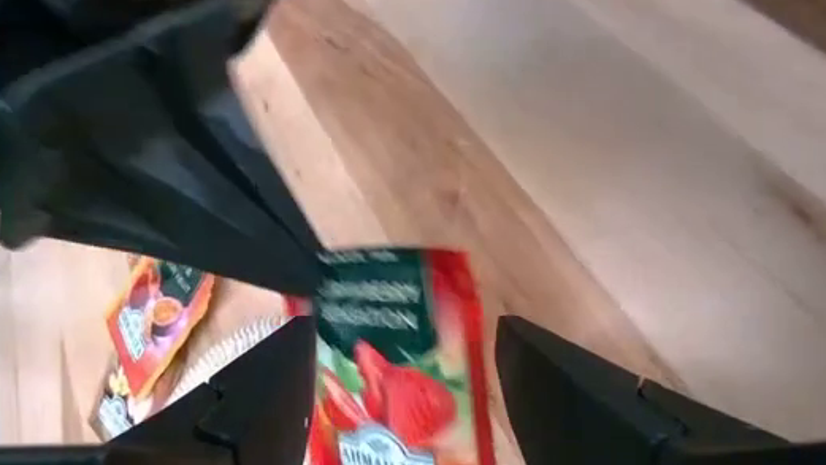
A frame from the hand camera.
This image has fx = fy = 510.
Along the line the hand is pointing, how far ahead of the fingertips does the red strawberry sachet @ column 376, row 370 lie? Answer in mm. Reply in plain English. Approximately 13 mm.
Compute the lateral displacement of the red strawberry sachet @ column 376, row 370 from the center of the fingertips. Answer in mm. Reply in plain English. Approximately 8 mm to the left.
